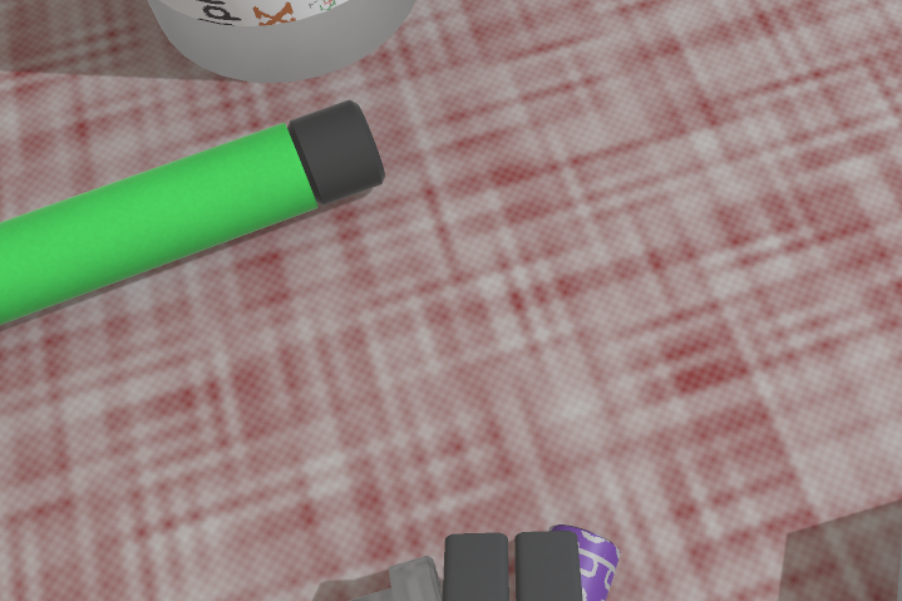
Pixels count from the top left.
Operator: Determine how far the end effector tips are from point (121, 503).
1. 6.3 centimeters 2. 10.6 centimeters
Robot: 1. 6.3 centimeters
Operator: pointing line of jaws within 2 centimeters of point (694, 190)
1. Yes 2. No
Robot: 2. No
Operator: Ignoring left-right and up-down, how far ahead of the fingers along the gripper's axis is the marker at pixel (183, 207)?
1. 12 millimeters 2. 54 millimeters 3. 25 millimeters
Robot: 2. 54 millimeters
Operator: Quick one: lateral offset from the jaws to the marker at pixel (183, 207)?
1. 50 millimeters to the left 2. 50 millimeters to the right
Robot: 1. 50 millimeters to the left
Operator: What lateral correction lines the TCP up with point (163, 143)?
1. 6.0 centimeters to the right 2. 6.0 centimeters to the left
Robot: 2. 6.0 centimeters to the left
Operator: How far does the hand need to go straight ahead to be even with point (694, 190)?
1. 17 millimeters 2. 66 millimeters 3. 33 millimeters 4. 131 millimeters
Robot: 2. 66 millimeters
